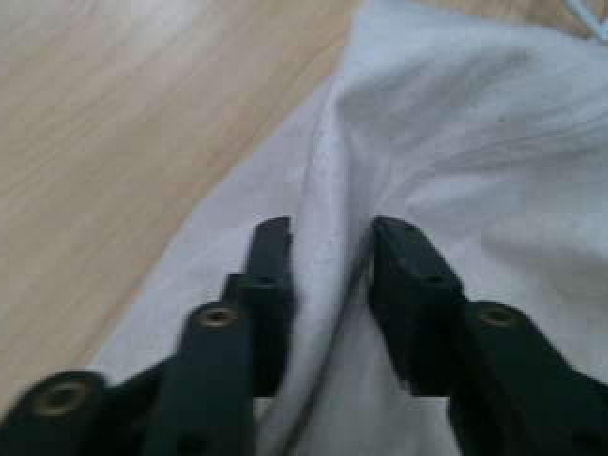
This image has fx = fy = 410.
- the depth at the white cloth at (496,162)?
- 6.2 inches
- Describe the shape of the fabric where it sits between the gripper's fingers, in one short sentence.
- It is pinched up into a long, narrow raised fold.
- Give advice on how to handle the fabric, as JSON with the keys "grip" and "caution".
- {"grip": "pinch a raised fold between both fingers", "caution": "lift slowly so the fold does not slip out or snag"}
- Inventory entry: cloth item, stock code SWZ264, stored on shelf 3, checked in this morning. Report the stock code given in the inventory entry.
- SWZ264
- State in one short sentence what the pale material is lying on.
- The pale cloth is lying on a light surface with a wood grain.
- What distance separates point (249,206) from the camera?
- 7.2 inches
